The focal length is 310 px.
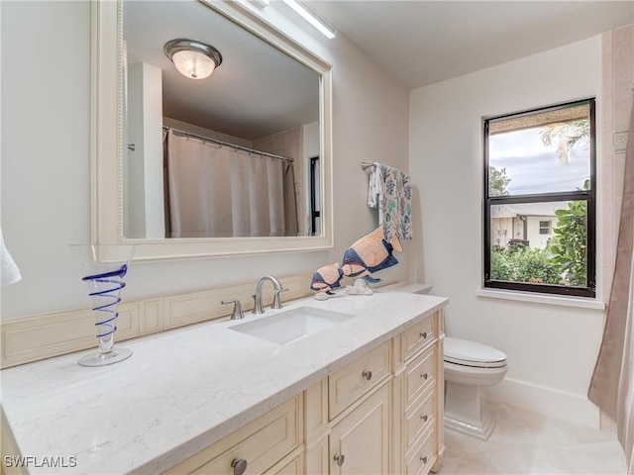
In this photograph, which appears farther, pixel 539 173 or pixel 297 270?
pixel 539 173

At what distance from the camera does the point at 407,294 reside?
166 centimetres

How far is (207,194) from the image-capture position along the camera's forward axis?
48.6 inches

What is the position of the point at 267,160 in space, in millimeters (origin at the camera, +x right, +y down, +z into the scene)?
(-236, -370, 1477)

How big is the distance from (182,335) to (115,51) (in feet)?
3.08

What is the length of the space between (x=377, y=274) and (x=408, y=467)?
122 cm

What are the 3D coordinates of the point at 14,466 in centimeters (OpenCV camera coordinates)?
(-57, 43, 57)

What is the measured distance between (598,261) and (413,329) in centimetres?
152

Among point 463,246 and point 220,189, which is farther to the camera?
point 463,246

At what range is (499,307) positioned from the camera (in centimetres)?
226

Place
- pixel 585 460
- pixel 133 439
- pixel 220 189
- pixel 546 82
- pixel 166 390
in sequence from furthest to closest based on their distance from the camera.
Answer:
1. pixel 546 82
2. pixel 585 460
3. pixel 220 189
4. pixel 166 390
5. pixel 133 439

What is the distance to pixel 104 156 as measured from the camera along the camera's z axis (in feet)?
3.12

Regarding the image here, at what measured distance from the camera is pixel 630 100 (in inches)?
71.2

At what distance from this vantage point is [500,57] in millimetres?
2152

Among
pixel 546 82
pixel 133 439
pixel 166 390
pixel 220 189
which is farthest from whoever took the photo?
pixel 546 82

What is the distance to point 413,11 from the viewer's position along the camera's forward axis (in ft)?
5.57

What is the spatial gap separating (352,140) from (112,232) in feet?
4.86

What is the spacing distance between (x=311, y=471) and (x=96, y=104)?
122 cm

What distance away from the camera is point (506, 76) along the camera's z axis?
2229 millimetres

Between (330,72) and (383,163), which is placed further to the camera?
(383,163)

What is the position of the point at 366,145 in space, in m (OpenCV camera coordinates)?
(0.34, -0.63, 2.12)

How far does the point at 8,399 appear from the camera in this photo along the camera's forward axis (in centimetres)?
65

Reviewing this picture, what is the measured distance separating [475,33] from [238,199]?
1787mm
